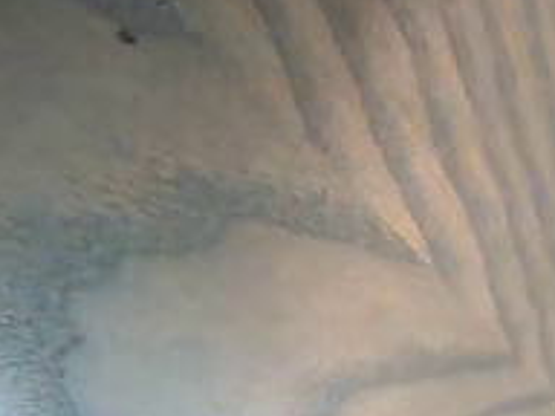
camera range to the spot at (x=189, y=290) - 5.7 inches
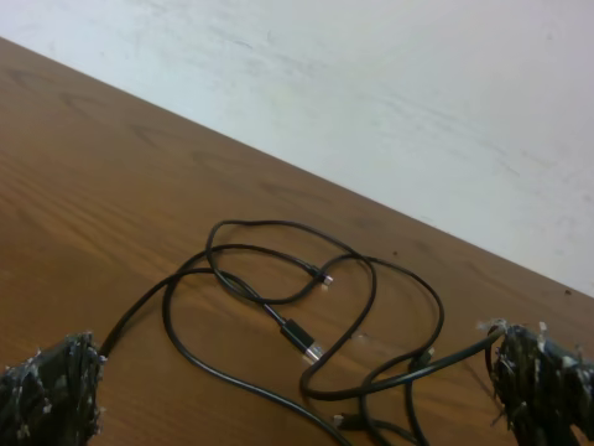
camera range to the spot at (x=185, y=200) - 17.3 inches
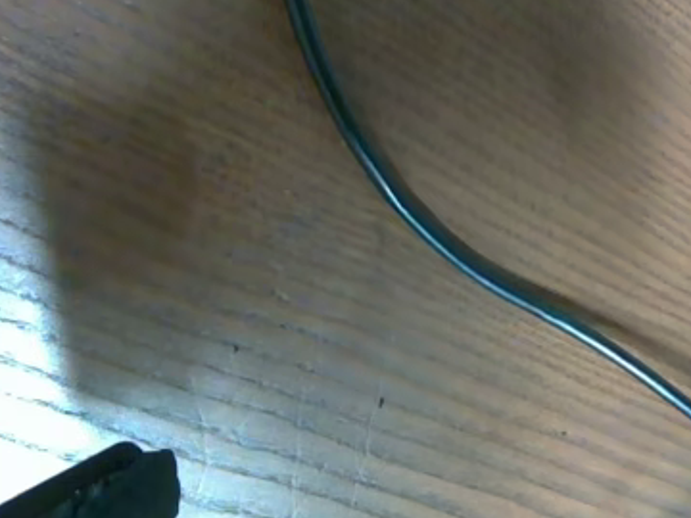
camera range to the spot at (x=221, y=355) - 5.8 inches
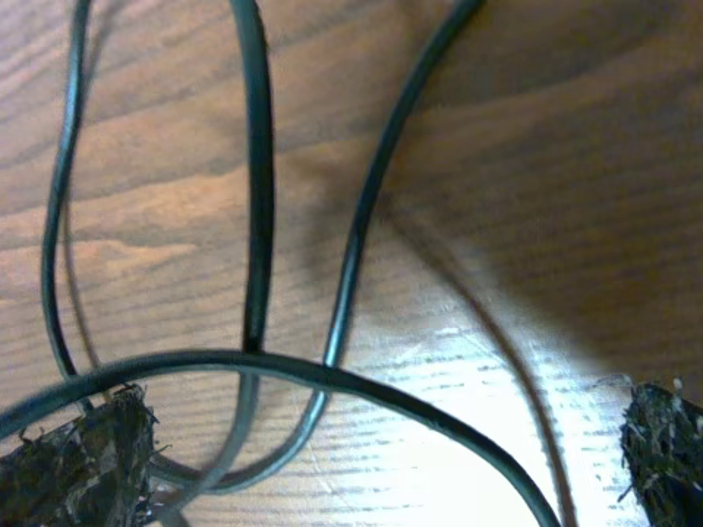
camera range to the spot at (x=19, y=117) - 7.3 inches
